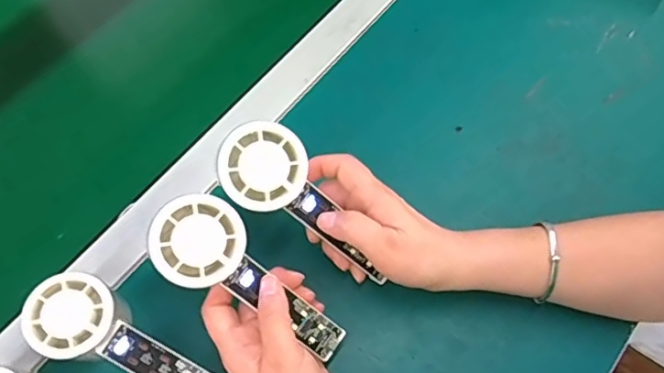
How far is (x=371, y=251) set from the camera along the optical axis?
1.191 ft

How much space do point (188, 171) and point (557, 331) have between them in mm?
328

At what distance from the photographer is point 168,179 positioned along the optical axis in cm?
48.3

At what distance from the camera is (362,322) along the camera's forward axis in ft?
1.378

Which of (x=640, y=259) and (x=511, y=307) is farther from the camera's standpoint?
(x=511, y=307)

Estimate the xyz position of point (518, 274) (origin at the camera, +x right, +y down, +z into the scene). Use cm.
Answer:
(13.5, 6.3, 38.2)

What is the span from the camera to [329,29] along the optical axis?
1.774 feet

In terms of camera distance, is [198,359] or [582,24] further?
[582,24]

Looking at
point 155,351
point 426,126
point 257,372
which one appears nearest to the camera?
point 257,372

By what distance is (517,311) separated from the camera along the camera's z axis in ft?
1.374

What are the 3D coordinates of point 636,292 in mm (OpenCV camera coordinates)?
(220, 77, 378)

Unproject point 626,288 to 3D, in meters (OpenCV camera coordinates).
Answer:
(0.214, 0.074, 0.379)

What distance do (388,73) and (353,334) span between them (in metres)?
0.256

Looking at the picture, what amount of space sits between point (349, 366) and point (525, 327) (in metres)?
0.140

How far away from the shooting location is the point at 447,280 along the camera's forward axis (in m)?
0.376

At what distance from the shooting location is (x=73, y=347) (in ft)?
1.227

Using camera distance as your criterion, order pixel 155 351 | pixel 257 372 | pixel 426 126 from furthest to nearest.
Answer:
pixel 426 126 → pixel 155 351 → pixel 257 372

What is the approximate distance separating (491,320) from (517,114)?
7.54 inches

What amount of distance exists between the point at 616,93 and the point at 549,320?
9.24 inches

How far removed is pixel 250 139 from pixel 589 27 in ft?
1.227

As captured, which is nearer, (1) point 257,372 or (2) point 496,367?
(1) point 257,372

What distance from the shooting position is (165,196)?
47.2 centimetres

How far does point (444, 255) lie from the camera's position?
1.222ft
